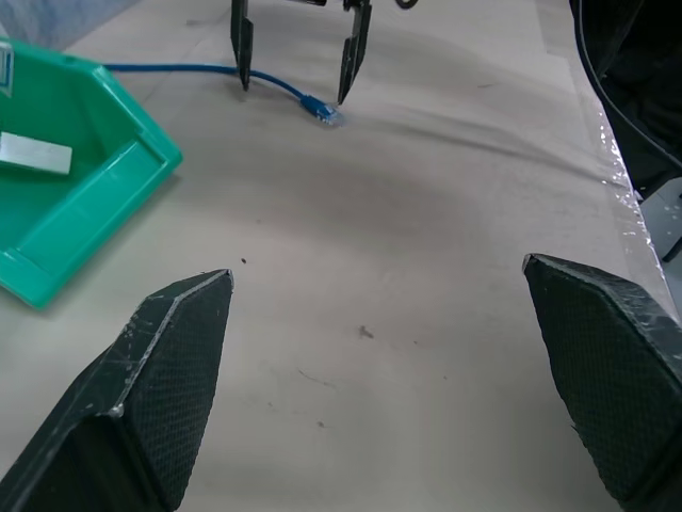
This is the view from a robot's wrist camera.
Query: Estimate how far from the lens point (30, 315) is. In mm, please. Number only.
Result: 208
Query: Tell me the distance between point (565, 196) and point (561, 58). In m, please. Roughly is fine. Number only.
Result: 0.21
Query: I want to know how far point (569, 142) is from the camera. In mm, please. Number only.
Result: 333
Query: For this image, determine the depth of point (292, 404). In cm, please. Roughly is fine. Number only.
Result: 19
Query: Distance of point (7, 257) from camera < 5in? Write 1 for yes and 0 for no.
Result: 0
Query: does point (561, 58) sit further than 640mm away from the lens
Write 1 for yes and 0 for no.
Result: 0
